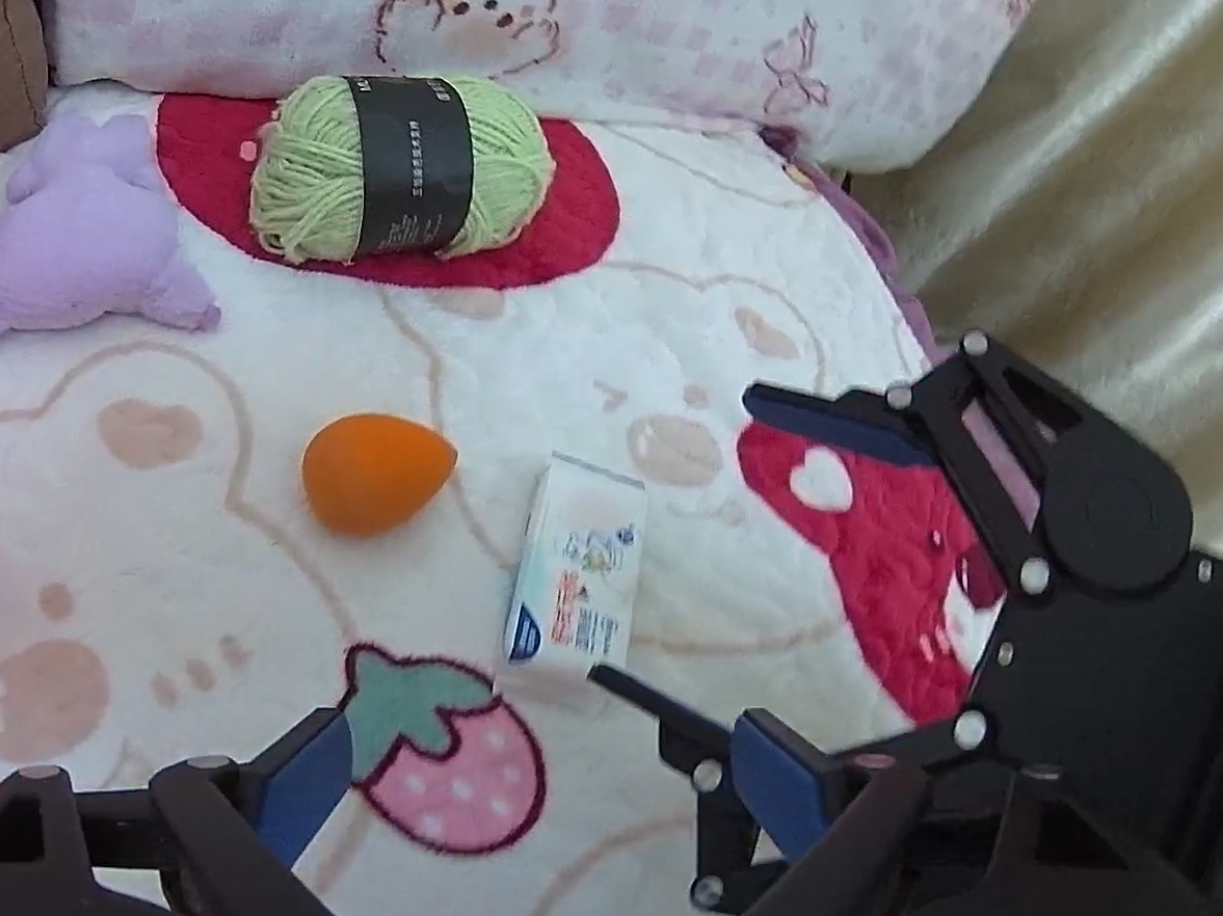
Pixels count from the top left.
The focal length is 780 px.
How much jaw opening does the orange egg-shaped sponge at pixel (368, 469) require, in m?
Approximately 0.045 m.
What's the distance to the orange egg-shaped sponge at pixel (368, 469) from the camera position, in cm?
Approximately 23.8 cm.
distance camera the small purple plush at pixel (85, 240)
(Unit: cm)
Approximately 22.3 cm.
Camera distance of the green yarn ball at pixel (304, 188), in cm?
Approximately 25.3 cm.
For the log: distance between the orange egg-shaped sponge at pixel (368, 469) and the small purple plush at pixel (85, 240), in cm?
Approximately 13.4 cm.
